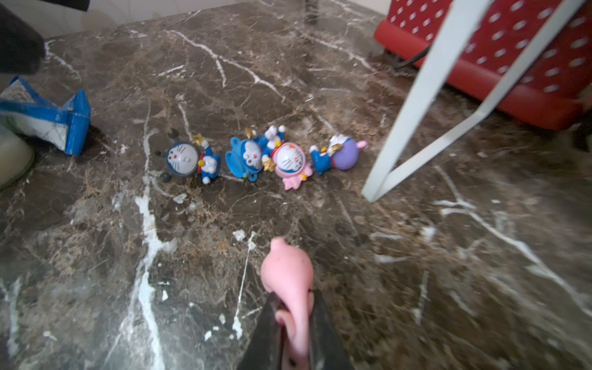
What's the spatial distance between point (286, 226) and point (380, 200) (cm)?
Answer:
I'd say 8.5 centimeters.
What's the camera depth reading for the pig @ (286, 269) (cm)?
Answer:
Roughly 8.6 centimeters.
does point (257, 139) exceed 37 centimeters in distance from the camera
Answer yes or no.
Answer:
no
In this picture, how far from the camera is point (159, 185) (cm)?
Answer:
Roughly 18.5 centimeters from the viewpoint.
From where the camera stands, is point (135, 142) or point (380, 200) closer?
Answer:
Point (380, 200) is nearer the lens.
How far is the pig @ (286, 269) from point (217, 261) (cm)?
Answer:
Approximately 8.3 centimeters.
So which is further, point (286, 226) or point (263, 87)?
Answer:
Point (263, 87), by depth.
